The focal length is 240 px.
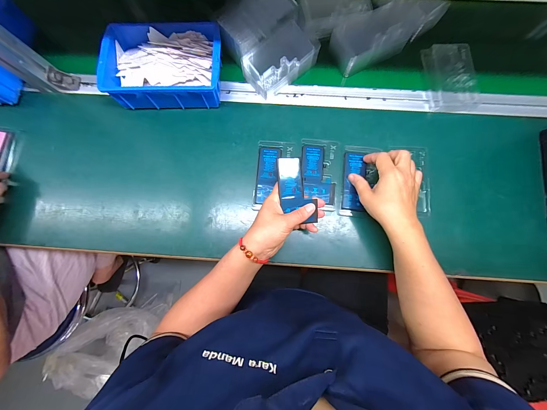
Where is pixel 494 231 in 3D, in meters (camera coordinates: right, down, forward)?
(0.392, 0.047, 0.426)

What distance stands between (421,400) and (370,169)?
0.325 metres

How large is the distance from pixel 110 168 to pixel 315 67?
43.8cm

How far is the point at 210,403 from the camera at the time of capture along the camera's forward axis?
192 mm

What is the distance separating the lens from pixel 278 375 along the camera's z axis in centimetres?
22.3

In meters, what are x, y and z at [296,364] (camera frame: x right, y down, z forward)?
(0.022, 0.158, 0.237)

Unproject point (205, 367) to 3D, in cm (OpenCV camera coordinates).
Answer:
(-6.3, 15.1, 22.3)

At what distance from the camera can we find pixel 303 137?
440 millimetres

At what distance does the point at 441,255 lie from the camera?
426mm

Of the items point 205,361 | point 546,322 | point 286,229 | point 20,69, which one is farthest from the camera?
point 546,322

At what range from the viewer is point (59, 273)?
59.0 cm

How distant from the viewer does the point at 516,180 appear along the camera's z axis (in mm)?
427

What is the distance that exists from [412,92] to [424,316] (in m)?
0.396

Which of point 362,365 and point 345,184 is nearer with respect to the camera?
point 362,365

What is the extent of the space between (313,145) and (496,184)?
332 mm

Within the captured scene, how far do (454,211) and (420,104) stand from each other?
0.210 metres

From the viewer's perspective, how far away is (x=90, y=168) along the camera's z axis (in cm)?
43.8

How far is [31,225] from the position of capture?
456mm

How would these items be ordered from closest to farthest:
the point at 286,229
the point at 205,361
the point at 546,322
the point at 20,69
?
the point at 205,361 → the point at 286,229 → the point at 20,69 → the point at 546,322

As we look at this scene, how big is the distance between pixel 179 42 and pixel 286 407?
54.6 centimetres

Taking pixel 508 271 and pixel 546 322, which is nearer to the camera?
pixel 508 271

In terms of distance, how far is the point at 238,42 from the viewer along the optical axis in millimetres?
409

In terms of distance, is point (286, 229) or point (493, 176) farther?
point (493, 176)
